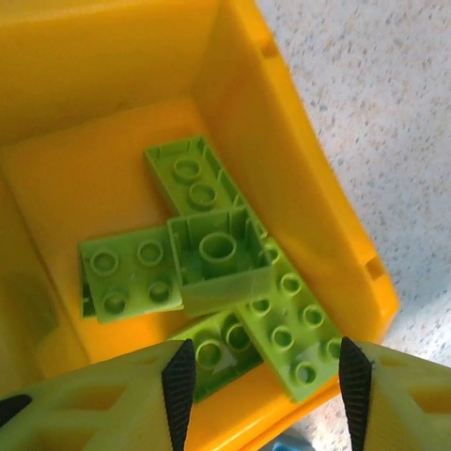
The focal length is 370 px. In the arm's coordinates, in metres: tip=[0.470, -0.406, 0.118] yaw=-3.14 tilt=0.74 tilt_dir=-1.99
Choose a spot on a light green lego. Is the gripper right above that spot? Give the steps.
Light green lego: pixel (224, 268)
Going straight down, the gripper lands at: (208, 330)
Error right in the image ≈ -0.003 m
Error up in the image ≈ 0.025 m
Image right, in the arm's axes = (cos(yaw), sin(yaw)) = (cos(-3.14), sin(-3.14)) = (-1.000, -0.002)
Image up, in the arm's axes = (-sin(yaw), cos(yaw)) = (0.002, -1.000)
Move = error right * image right + error up * image up = -0.003 * (-1.000, -0.002) + 0.025 * (0.002, -1.000) = (0.003, -0.025) m
Target = tip + move = (0.470, -0.406) + (0.003, -0.025) = (0.473, -0.431) m
Length of the move = sqrt(0.003^2 + (-0.025)^2) = 0.025 m
Lined up (within 0.02 m)? 0.025 >= 0.02, so no
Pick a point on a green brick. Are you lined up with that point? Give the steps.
Green brick: pixel (128, 270)
Going straight down, the gripper lands at: (208, 330)
Error right in the image ≈ -0.036 m
Error up in the image ≈ 0.024 m
Image right, in the arm's axes = (cos(yaw), sin(yaw)) = (cos(-3.14), sin(-3.14)) = (-1.000, -0.002)
Image up, in the arm's axes = (-sin(yaw), cos(yaw)) = (0.002, -1.000)
Move = error right * image right + error up * image up = -0.036 * (-1.000, -0.002) + 0.024 * (0.002, -1.000) = (0.036, -0.024) m
Target = tip + move = (0.470, -0.406) + (0.036, -0.024) = (0.506, -0.430) m
Length of the move = sqrt(0.036^2 + (-0.024)^2) = 0.043 m
Lined up (within 0.02 m)? 0.043 >= 0.02, so no
